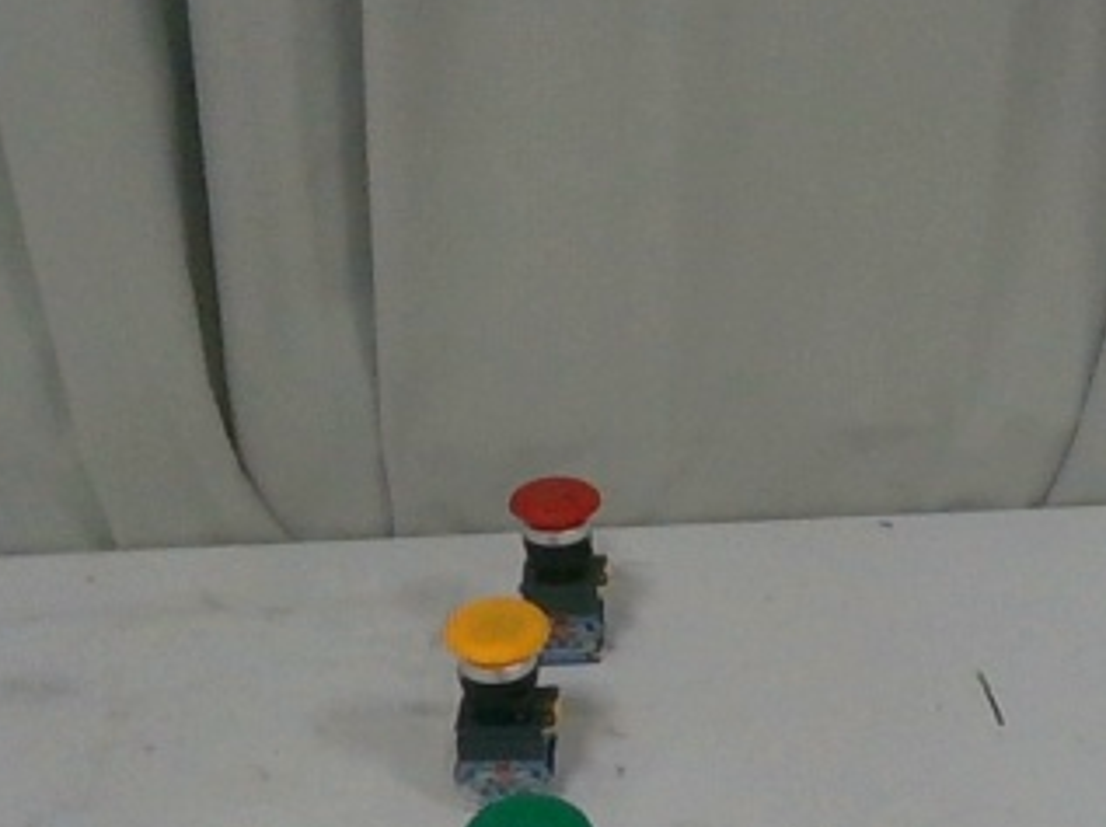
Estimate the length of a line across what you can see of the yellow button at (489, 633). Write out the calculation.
Real size ≈ 3.7 cm
Opposite edges: (444, 633), (549, 633)
Apparent size = 549 − 444 = 105 px
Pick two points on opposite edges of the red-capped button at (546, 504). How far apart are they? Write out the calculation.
Real size ≈ 3.6 cm
Opposite edges: (511, 504), (598, 504)
Apparent size = 598 − 511 = 87 px
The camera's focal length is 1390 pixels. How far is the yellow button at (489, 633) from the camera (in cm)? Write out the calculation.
Depth = focal length × real size ÷ apparent size = 1390 × 3.7 ÷ 105 = 49.0 cm
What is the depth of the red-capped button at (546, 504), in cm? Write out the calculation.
Depth = focal length × real size ÷ apparent size = 1390 × 3.6 ÷ 87 = 57.5 cm
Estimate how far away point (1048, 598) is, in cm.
63.9
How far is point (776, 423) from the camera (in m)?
0.666
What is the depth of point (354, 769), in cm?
54.9
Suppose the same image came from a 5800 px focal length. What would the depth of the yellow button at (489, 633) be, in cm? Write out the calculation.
Depth = focal length × real size ÷ apparent size = 5800 × 3.7 ÷ 105 = 204.4 cm
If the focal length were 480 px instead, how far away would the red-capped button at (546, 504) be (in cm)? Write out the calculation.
Depth = focal length × real size ÷ apparent size = 480 × 3.6 ÷ 87 = 19.9 cm
